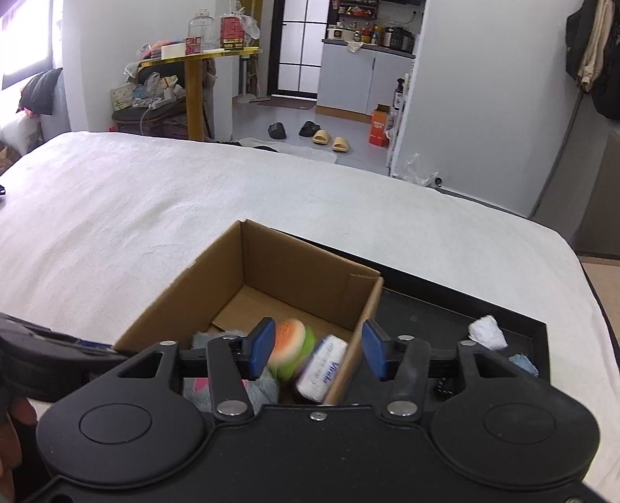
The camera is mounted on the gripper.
Relative to the surface at column 136, row 161, the surface at column 377, row 40 is further back by 1.479 metres.
The surface at column 136, row 161 lies at a distance from the black tray seen at column 426, row 310 of about 0.718 metres.
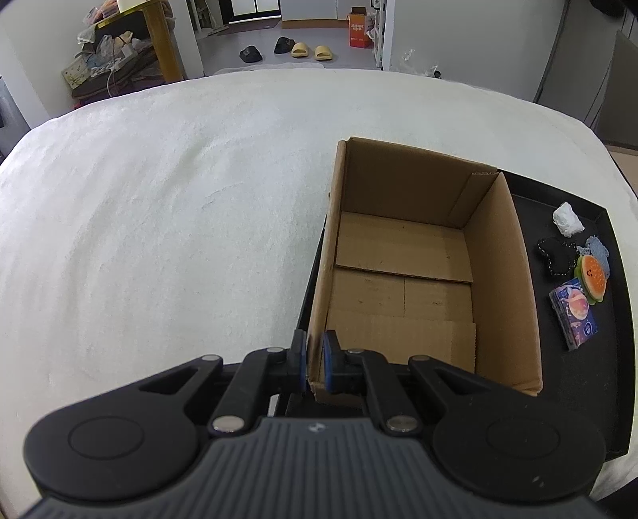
Relative to the surface at column 207, row 310, the surface at column 538, row 135 is further back by 0.135 metres.
The cardboard box seen at column 423, row 256 lies at a distance from the white crumpled wad seen at column 567, row 219 of about 0.224 metres.
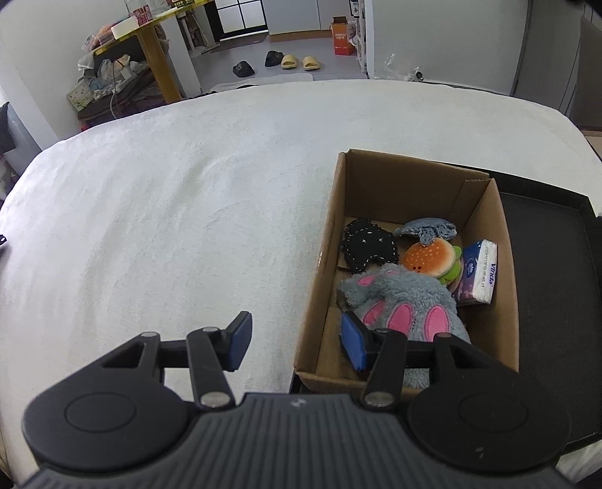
Relative to the surface at column 279, row 272, the surface at column 187, row 163 is further back by 0.144 metres.
The grey plush seen at column 399, row 301 lies at a distance from the surface at column 97, row 168 of about 0.671 metres.
